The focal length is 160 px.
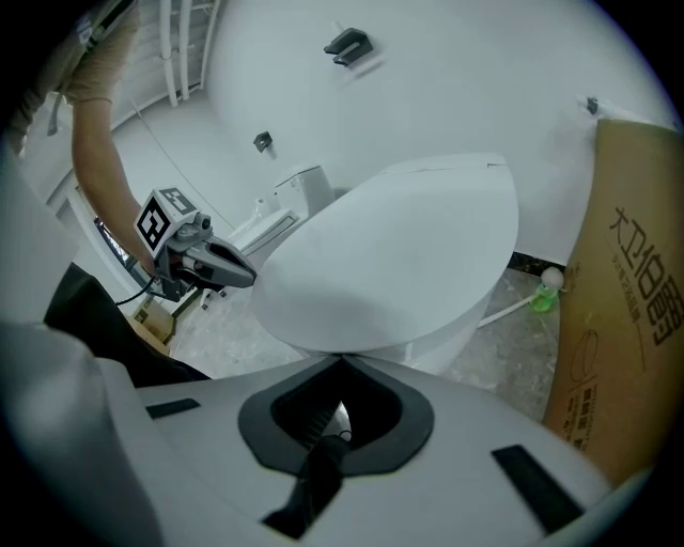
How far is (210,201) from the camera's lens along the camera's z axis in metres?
1.740

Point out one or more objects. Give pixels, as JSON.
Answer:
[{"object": "white oval plastic toilet lid", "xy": [395, 245]}, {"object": "tall brown cardboard box", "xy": [631, 311]}, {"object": "white wall", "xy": [450, 76]}]

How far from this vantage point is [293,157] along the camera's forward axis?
110.8 cm

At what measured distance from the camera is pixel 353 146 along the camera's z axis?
29.25 inches

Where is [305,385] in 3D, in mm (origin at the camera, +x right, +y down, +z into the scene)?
(-18, 53, 69)

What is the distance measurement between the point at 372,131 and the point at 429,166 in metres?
0.460

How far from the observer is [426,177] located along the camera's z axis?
29.7cm

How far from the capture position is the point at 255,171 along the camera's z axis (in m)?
1.694

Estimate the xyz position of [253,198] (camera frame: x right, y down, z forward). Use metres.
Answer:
(-1.330, -1.161, 2.094)

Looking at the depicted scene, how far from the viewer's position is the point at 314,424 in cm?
7.2

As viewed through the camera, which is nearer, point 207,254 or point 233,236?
point 207,254

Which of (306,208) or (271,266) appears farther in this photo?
(306,208)

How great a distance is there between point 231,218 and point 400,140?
2.359 meters

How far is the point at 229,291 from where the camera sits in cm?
154.2

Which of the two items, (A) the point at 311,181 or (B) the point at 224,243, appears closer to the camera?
(B) the point at 224,243

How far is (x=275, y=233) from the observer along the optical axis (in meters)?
0.755

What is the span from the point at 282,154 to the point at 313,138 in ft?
1.574

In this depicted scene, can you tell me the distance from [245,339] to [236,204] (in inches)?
79.57
